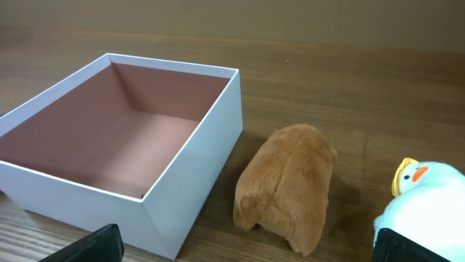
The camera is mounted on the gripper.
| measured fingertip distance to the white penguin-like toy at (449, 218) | 15 centimeters |
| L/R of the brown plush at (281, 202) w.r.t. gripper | Right |
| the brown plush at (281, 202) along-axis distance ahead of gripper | 9 centimeters |
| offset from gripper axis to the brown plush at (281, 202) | 2 centimeters to the right, 5 centimeters down |
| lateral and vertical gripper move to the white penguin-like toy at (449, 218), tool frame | 13 centimeters to the right, 4 centimeters down |
